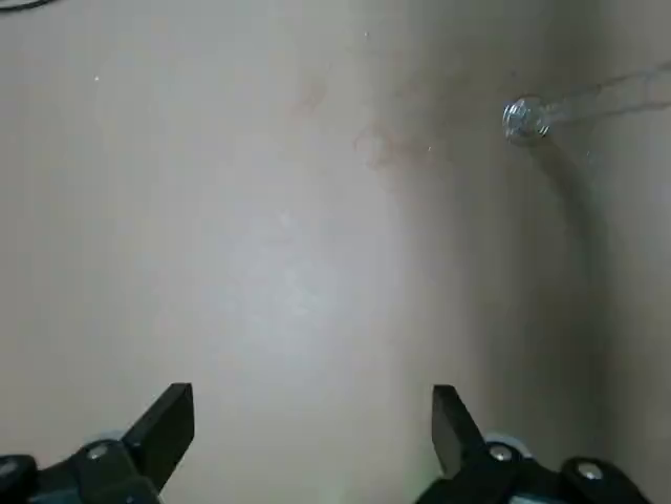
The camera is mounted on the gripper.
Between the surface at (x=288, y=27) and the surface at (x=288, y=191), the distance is 21 centimeters.
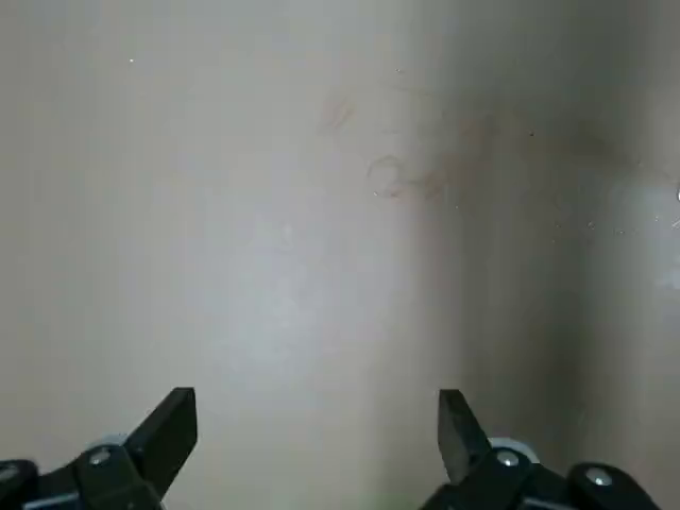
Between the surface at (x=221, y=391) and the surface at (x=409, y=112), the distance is 49 centimeters.
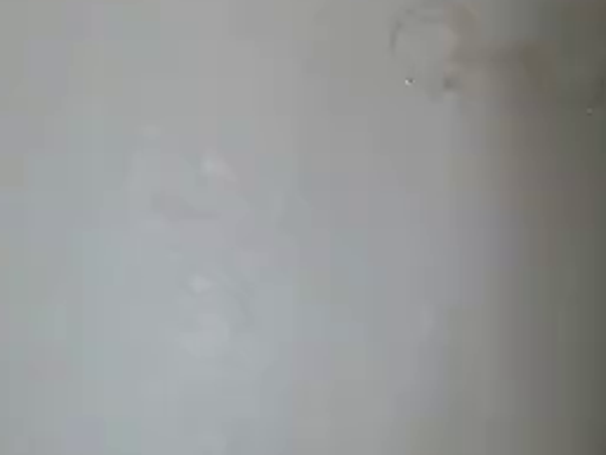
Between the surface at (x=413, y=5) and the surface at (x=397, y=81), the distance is 5 centimeters.
